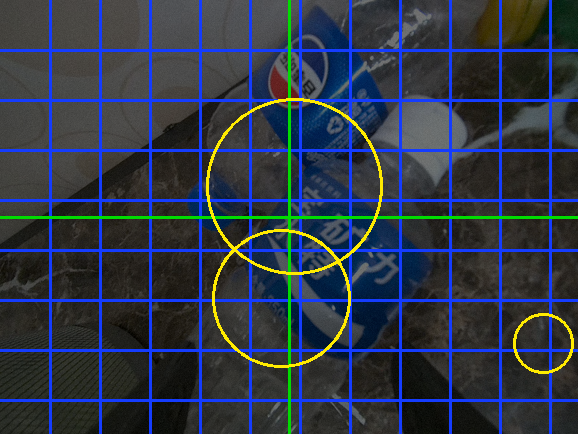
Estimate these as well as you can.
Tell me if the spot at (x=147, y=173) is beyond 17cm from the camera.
yes

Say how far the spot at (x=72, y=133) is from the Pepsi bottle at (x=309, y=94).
23.9cm

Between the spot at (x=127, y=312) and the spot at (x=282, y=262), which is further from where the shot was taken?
the spot at (x=127, y=312)

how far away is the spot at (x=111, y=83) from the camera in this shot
19.2cm

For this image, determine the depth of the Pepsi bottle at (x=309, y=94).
9.6cm

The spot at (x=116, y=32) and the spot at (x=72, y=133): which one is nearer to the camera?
the spot at (x=116, y=32)

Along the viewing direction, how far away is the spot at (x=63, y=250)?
24.9cm

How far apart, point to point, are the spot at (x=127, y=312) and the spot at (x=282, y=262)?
18.5cm

